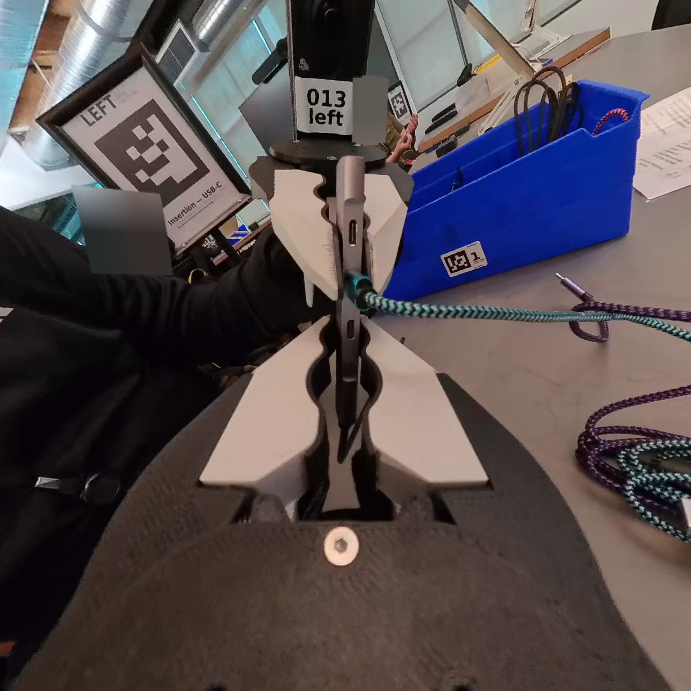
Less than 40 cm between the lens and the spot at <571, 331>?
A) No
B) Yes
B
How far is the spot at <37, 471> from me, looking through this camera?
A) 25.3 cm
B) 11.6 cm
A
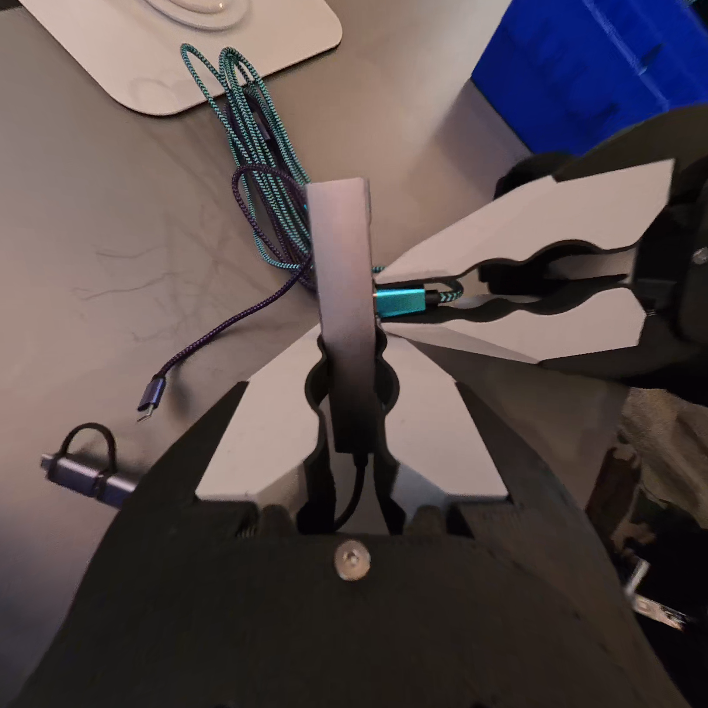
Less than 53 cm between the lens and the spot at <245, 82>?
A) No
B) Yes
B
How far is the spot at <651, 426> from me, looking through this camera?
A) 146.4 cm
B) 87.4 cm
A
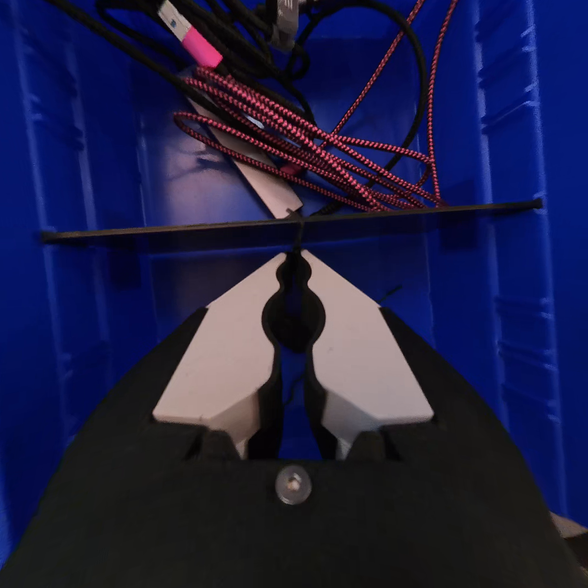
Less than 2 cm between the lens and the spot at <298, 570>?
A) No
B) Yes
A
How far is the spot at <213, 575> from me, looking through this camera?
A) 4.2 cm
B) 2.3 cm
A
